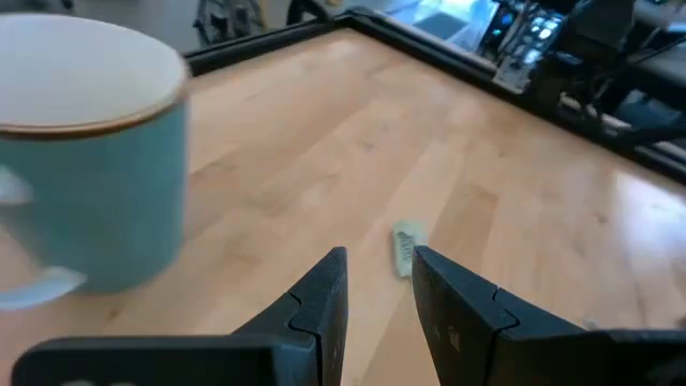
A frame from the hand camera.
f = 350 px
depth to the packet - 28 centimeters
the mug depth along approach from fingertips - 3 centimeters
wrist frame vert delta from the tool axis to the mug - Up 2 centimeters
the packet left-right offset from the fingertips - Right 4 centimeters
